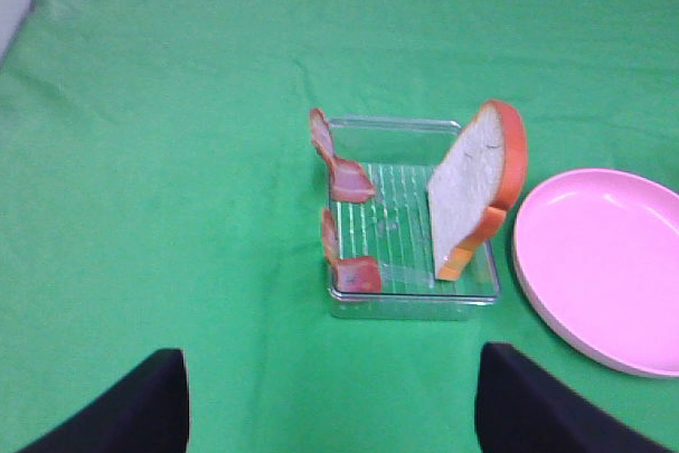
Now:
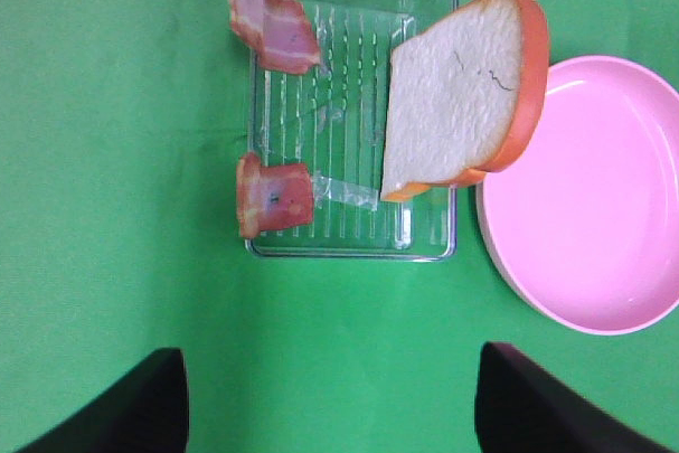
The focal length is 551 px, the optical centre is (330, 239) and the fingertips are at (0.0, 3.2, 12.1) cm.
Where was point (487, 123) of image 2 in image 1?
[491, 172]
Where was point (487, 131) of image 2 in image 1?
[492, 177]
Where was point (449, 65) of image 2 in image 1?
[462, 163]
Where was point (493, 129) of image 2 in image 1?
[496, 172]
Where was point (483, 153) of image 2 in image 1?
[493, 190]
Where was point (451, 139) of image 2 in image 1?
[473, 200]
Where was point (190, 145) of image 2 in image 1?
[285, 249]
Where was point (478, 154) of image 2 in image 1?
[490, 194]
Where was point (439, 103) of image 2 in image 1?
[461, 188]
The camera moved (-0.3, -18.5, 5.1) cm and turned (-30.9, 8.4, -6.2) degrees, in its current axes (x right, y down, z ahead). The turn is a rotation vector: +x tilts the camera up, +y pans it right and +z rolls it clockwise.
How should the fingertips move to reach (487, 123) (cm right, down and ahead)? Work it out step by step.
In image 1: (491, 172)
Lens distortion: small
With the camera's turn undone = (491, 172) rotated by (30.9, -8.4, 6.2) degrees = (458, -159)
Shift in y = -159 − 123 = -282 px
Pixels from centre = -159 − 239 = -398 px
Depth = (focal length × move down − pixels from centre × move ahead) ÷ shift = (551 × (-18.5) − (-398) × 5.1) ÷ (-282) = (-10193.5 − (-2029.8)) ÷ (-282) = -8163.7 ÷ (-282) = 28.9 cm
Right of the camera = (x − centre x) × depth ÷ focal length = (487 − 330) × 28.9 ÷ 551 = 8.2 cm
Down from the camera = (y − centre y) × depth ÷ focal length = (123 − 239) × 28.9 ÷ 551 = -6.1 cm
Offset = (right, down, depth) − fingertips = (8.2, -6.1, 28.9) − (0.0, 3.2, 12.1) = (8.2, -9.3, 16.8) cm
Between the fingers? no
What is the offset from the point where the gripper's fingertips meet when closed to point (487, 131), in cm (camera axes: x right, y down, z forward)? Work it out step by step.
In image 1: (492, 177)
Lens distortion: small
With the camera's turn undone = (492, 177) rotated by (30.9, -8.4, 6.2) degrees = (458, -151)
Shift in y = -151 − 131 = -282 px
Pixels from centre = -151 − 239 = -390 px
Depth = (focal length × move down − pixels from centre × move ahead) ÷ shift = (551 × (-18.5) − (-390) × 5.1) ÷ (-282) = (-10193.5 − (-1989)) ÷ (-282) = -8204.5 ÷ (-282) = 29.1 cm
Right of the camera = (x − centre x) × depth ÷ focal length = (487 − 330) × 29.1 ÷ 551 = 8.3 cm
Down from the camera = (y − centre y) × depth ÷ focal length = (131 − 239) × 29.1 ÷ 551 = -5.7 cm
Offset = (right, down, depth) − fingertips = (8.3, -5.7, 29.1) − (0.0, 3.2, 12.1) = (8.3, -8.9, 17.0) cm
Between the fingers? no
